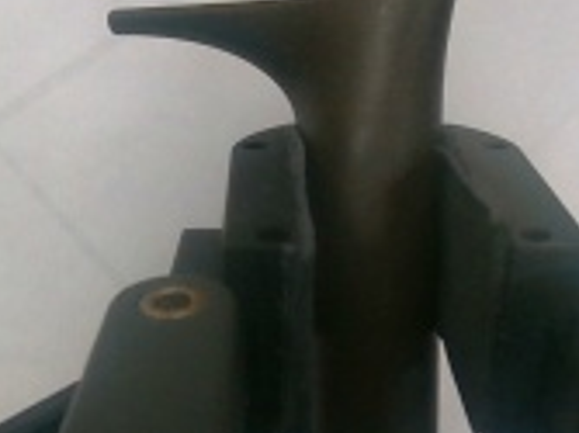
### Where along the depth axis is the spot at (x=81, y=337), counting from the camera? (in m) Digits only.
0.166

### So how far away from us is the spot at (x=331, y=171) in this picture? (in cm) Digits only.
9.6

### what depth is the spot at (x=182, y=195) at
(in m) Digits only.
0.181

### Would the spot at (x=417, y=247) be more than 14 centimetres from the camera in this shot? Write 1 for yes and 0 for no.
0

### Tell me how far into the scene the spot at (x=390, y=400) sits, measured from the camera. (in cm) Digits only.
9.5

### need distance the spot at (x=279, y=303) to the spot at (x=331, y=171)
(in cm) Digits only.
2.4

